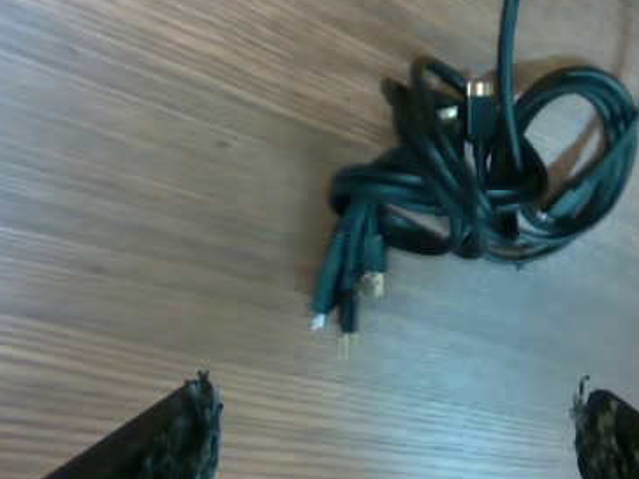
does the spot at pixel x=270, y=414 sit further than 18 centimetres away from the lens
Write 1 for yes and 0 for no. 1
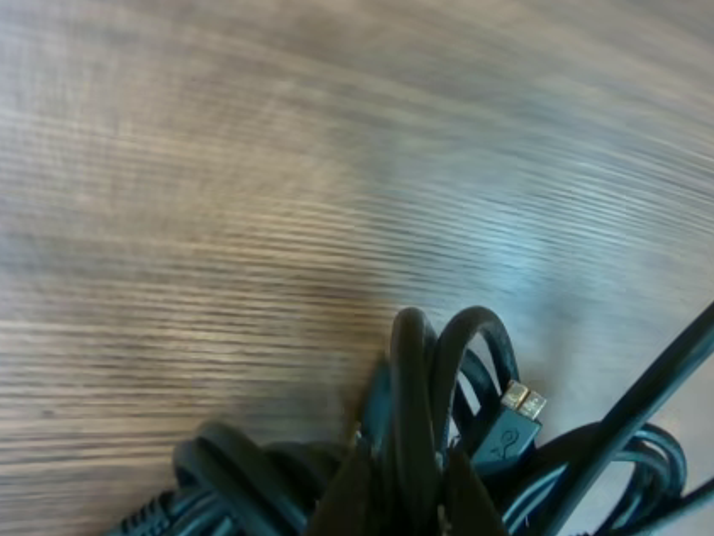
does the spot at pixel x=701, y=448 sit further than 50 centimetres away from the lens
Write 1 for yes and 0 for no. 0
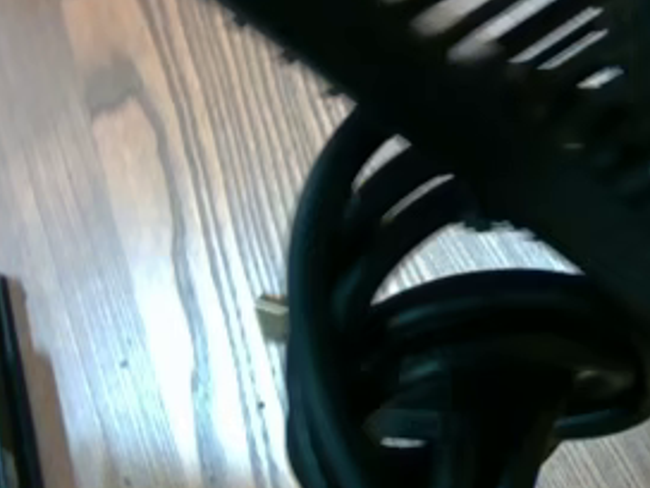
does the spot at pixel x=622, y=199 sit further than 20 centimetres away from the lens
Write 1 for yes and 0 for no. 0
